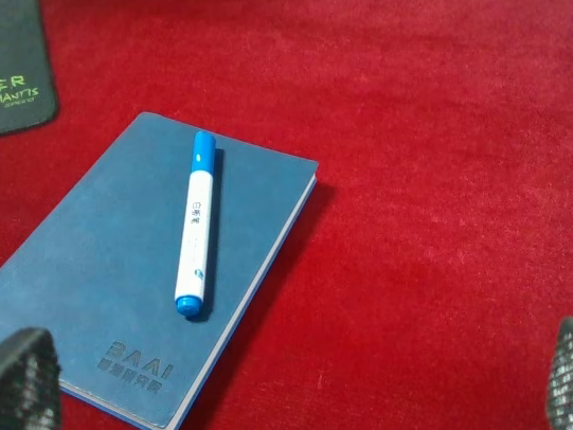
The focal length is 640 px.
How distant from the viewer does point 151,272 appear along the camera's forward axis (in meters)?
0.405

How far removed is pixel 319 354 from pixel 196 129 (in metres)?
0.201

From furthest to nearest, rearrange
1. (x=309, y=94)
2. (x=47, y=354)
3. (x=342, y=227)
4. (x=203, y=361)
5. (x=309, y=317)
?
(x=309, y=94)
(x=342, y=227)
(x=309, y=317)
(x=203, y=361)
(x=47, y=354)

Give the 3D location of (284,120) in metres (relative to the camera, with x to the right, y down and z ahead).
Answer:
(-0.002, -0.077, 0.518)

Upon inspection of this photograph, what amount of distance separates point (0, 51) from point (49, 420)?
0.538 meters

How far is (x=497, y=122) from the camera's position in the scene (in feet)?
1.682

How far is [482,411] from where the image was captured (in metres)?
0.365

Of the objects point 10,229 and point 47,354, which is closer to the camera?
point 47,354

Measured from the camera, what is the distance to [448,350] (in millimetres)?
389

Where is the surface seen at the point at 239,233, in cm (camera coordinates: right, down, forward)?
(-3.1, 1.2, 42.3)

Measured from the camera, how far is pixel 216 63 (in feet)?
1.852

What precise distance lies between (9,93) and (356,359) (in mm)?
366

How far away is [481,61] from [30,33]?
0.407 meters

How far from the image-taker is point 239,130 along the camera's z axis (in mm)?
510

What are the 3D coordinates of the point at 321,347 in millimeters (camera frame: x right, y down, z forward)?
(21, 81, 390)

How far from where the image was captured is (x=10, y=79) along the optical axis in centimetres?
54.7

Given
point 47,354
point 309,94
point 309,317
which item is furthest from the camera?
point 309,94

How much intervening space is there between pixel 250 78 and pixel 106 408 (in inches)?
12.00

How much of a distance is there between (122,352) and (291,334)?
102mm

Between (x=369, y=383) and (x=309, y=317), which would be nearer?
(x=369, y=383)

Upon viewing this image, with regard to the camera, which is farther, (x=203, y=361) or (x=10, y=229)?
(x=10, y=229)

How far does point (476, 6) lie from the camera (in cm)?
61.2

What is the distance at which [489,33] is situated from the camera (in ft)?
1.920
